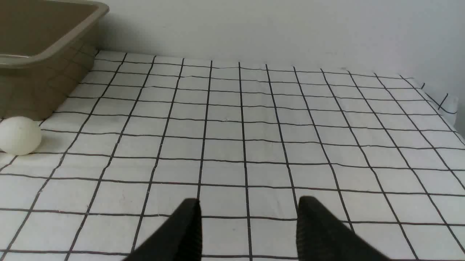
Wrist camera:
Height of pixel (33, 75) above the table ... 2.7 in
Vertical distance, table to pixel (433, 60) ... 1.2 in
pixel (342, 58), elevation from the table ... 0.8 in
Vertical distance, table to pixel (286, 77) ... 0.0 in
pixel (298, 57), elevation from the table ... 0.7 in
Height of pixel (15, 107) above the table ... 0.8 in
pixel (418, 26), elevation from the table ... 3.4 in
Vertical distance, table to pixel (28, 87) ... 2.0 in
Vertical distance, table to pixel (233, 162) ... 0.0 in
